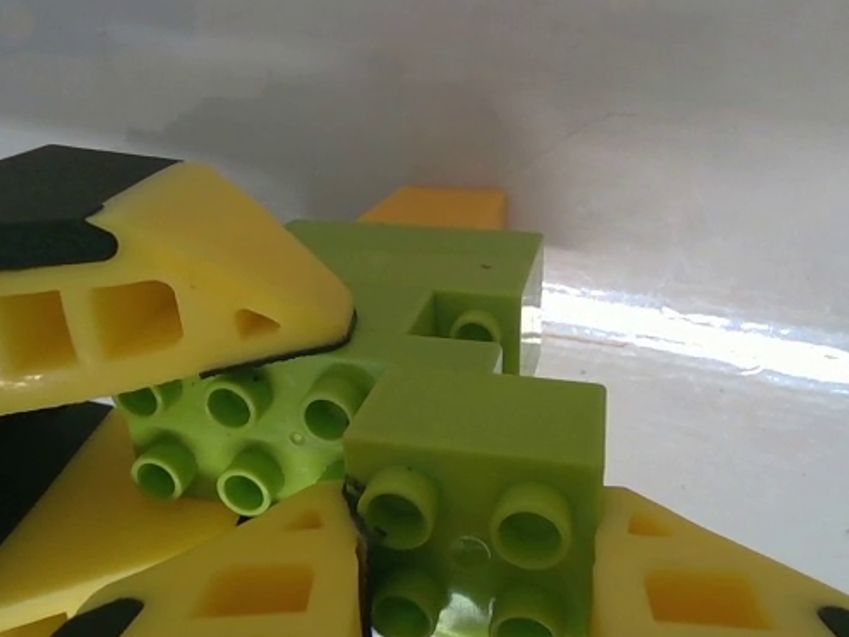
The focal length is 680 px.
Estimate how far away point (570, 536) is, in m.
0.08
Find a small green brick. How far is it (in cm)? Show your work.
Position in the image: (475, 471)
Endpoints: (358, 505), (595, 526)
Span in pixels = √((595 − 358)² + (526 − 505)²) = 238 px
True span ≈ 2.8 cm
Distance = focal length × true span ÷ span in pixels = 680 × 2.8 ÷ 238 = 8.0 cm
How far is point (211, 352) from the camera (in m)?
0.10
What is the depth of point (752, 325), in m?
0.19
